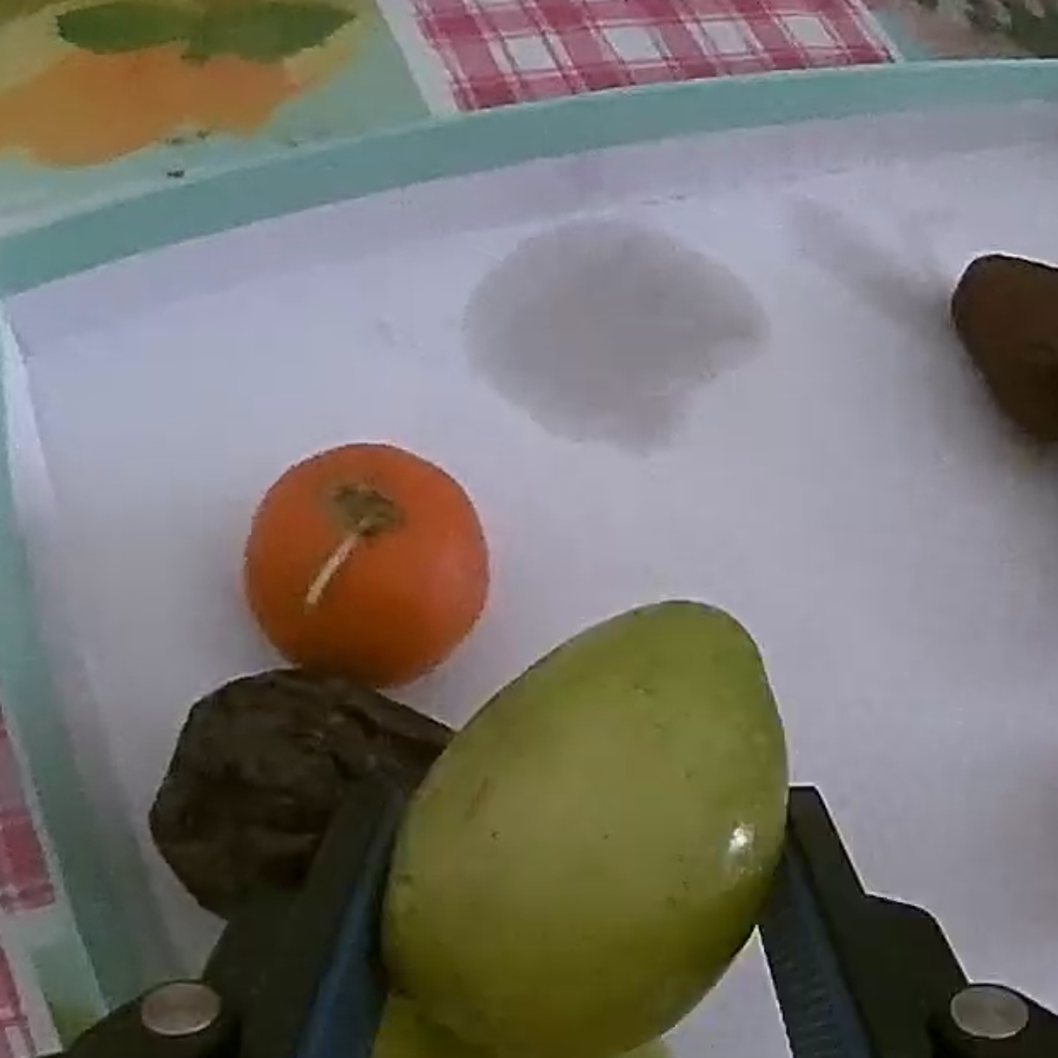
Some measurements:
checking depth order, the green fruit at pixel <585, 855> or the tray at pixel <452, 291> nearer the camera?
The green fruit.
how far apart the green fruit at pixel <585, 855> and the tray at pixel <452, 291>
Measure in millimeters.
127 mm.
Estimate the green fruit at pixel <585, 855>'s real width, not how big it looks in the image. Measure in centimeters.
3.5 cm.
